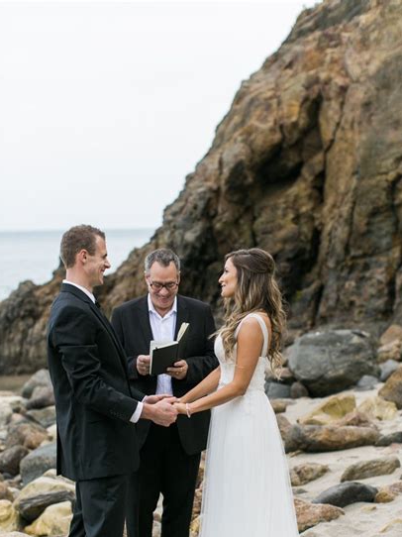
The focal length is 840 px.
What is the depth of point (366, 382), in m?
14.20
